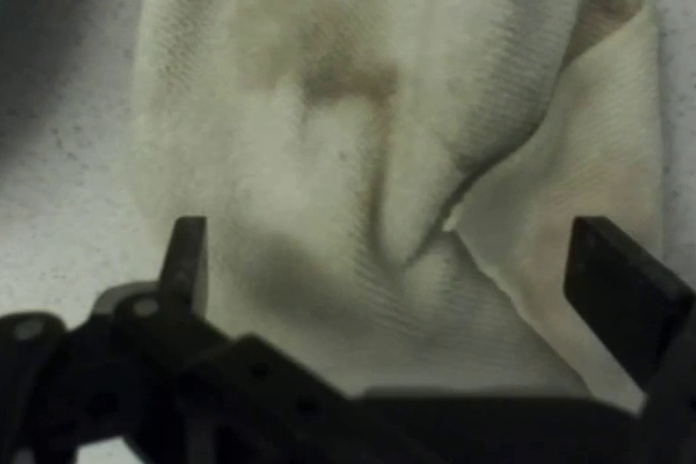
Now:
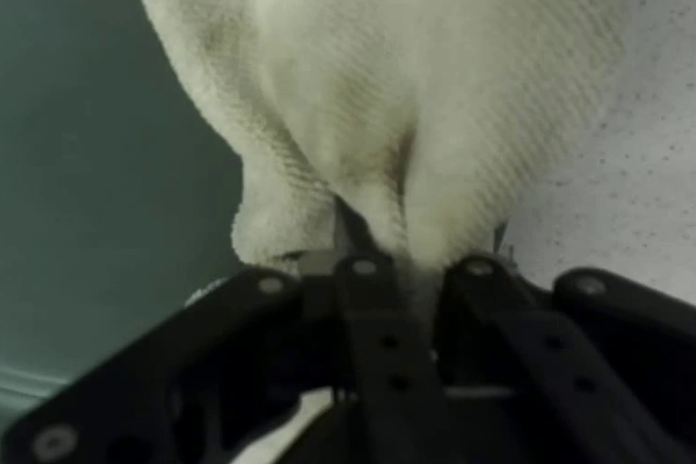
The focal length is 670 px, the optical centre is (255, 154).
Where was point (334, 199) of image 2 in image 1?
moved
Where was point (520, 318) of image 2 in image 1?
on the gripper
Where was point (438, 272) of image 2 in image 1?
on the gripper
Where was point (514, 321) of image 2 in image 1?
on the gripper
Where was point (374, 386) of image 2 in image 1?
on the gripper
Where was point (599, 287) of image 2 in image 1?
on the gripper
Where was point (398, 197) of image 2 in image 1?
moved
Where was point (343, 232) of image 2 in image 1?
on the gripper
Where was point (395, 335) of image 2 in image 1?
on the gripper
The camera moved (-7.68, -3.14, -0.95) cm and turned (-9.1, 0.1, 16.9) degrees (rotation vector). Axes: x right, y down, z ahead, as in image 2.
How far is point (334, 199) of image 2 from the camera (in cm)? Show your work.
In image 1: it moved, so can't triangulate
Estimated depth ≈ 16.0 cm
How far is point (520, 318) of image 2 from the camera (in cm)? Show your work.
In image 1: it moves with the camera, so can't triangulate
Estimated depth ≈ 10.3 cm
